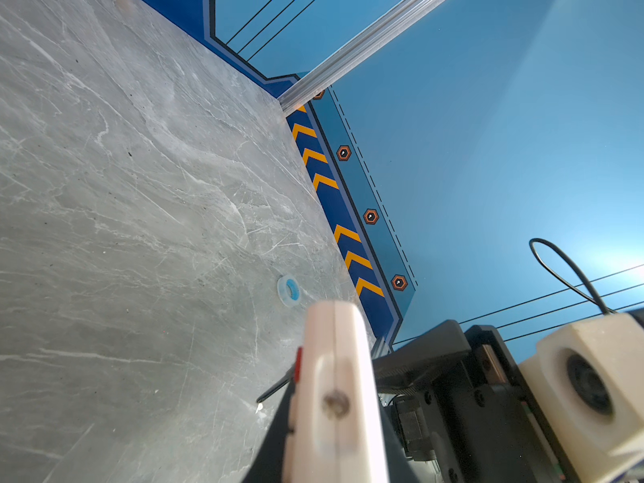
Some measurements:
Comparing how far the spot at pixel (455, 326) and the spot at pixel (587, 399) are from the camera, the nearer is the spot at pixel (587, 399).
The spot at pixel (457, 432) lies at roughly one hundred sixty-five millimetres from the camera.
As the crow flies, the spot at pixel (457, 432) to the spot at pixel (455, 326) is sixty-one millimetres.
